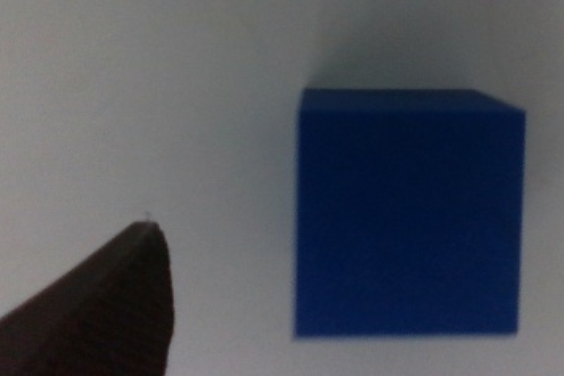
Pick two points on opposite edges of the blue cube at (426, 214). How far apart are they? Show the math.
Physical size ~ 4.7 cm
Opposite edges: (297, 212), (522, 216)
Size in pixels = sqrt((522 - 297)**2 + (216 - 212)**2) = 225 px
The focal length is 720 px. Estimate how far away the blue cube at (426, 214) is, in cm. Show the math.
Distance from the camera = focal length * physical size / size in pixels = 720 * 4.7 / 225 = 15.0 cm
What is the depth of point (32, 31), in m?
0.19
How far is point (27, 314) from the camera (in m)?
0.09
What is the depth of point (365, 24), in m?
0.20
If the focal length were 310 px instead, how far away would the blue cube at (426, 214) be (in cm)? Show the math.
Distance from the camera = focal length * physical size / size in pixels = 310 * 4.7 / 225 = 6.5 cm
